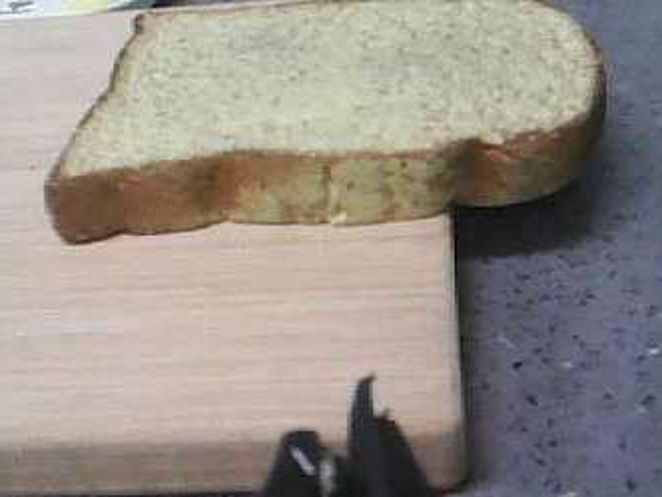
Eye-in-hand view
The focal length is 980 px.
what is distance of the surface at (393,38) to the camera about 30.1 centimeters
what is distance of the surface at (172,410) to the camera about 19.5 centimeters
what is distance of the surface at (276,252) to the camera about 24.0 centimeters
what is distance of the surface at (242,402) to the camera about 19.4 centimeters
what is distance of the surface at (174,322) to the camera about 21.8 centimeters
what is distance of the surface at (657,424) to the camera about 20.0 centimeters
